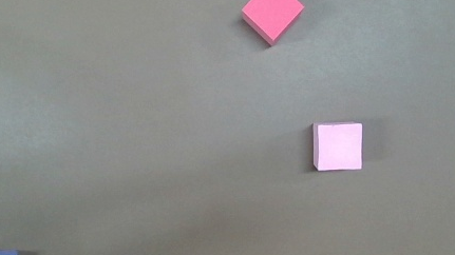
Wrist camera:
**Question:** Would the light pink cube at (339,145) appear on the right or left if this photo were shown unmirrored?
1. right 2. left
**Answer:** 1.

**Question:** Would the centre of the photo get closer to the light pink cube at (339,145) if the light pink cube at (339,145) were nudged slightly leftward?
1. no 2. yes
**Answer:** 2.

